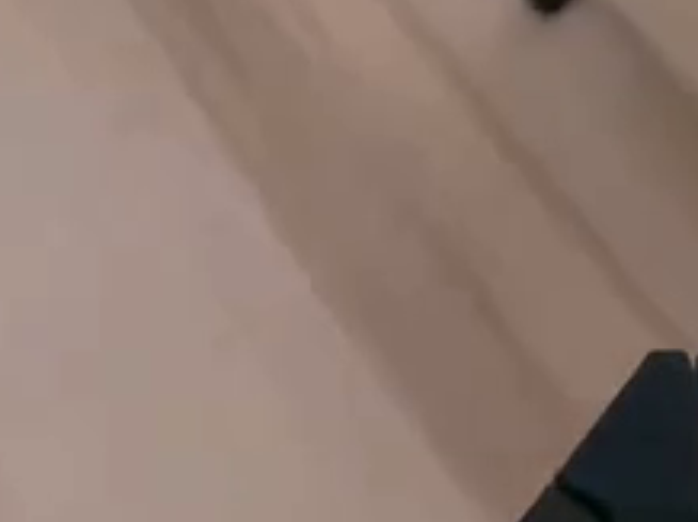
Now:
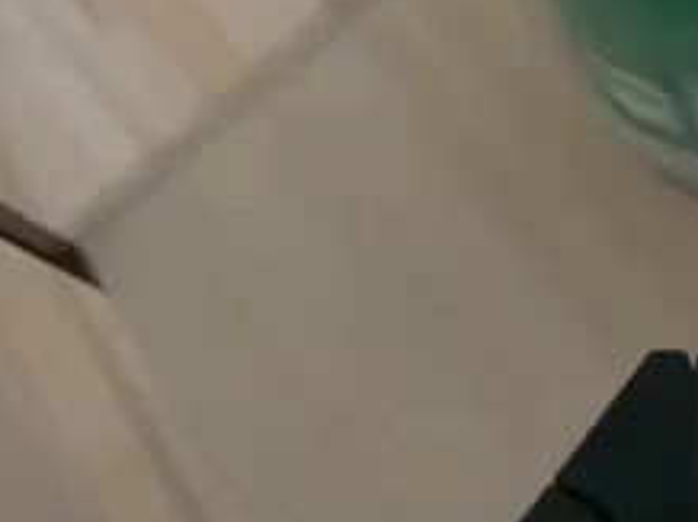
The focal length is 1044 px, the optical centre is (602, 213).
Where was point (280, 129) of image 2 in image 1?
out of view
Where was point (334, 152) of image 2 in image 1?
out of view
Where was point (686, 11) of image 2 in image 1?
out of view
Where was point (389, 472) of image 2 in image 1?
out of view
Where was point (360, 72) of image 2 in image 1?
out of view
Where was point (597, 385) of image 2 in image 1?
out of view
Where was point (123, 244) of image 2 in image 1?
out of view
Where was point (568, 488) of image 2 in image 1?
on the gripper
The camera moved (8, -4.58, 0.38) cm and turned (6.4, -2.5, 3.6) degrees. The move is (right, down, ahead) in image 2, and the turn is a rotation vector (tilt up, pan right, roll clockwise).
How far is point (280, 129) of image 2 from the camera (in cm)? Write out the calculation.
In image 1: out of view, so can't triangulate
Depth by eye ≈ 19.2 cm
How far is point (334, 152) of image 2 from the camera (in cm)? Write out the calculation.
In image 1: out of view, so can't triangulate
Depth by eye ≈ 18.7 cm
